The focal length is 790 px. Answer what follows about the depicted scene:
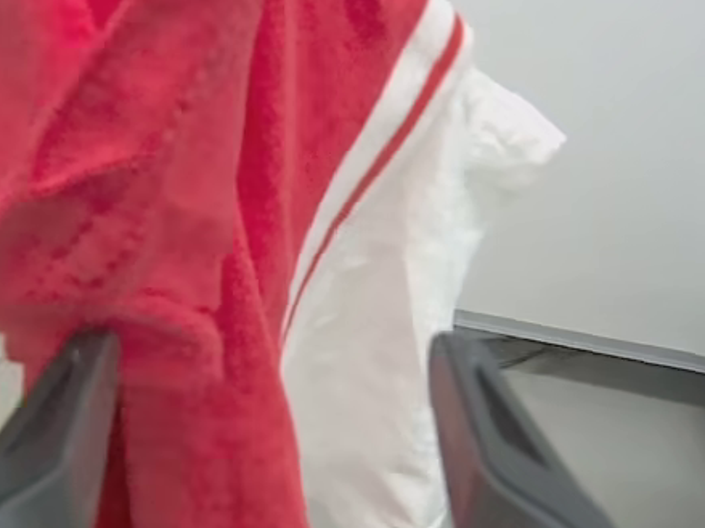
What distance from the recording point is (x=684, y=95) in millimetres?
651

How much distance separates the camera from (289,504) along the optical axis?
13.2 centimetres

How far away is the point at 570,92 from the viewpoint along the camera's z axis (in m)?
0.670

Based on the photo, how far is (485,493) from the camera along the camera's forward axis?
0.083 meters

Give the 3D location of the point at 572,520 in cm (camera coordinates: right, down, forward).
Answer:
(2.1, 2.5, 7.6)

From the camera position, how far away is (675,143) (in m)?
0.674

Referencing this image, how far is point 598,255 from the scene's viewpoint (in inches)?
29.36

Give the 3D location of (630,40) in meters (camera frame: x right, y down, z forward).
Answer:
(0.212, -0.172, 0.637)

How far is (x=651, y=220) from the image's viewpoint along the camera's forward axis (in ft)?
2.346

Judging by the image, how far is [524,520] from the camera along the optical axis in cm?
7.6

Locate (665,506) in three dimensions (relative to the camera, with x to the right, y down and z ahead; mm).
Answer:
(284, 222, 731)

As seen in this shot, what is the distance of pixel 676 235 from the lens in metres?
0.719
